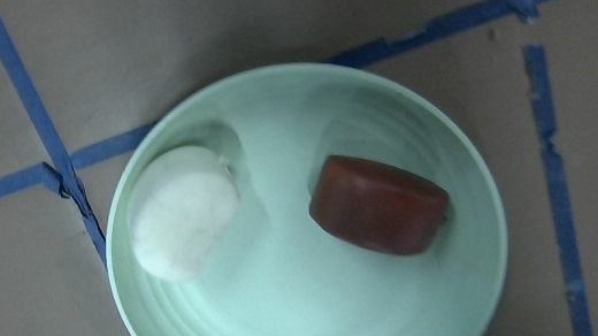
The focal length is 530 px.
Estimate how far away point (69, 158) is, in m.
0.26
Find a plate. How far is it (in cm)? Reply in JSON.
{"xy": [303, 329], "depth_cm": 28.5}
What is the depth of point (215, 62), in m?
0.24
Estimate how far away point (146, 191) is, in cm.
24.8
